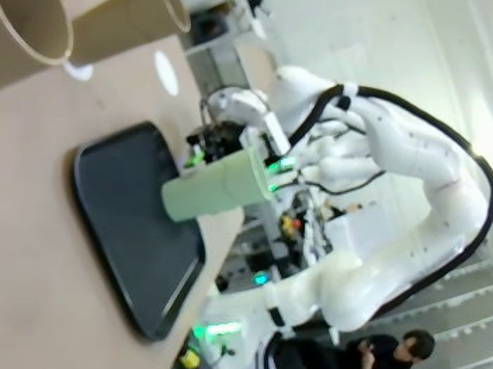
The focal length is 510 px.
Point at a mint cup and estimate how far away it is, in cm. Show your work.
Pixel: (231, 183)
Opposite edges: (164, 201), (265, 172)
Size in the image = √((265 − 164)² + (201 − 172)²) = 105 px
True size ≈ 16.6 cm
Depth = focal length × true size ÷ size in the image = 510 × 16.6 ÷ 105 = 80.6 cm
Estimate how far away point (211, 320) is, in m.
1.19
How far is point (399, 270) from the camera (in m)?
1.01
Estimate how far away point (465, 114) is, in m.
4.52
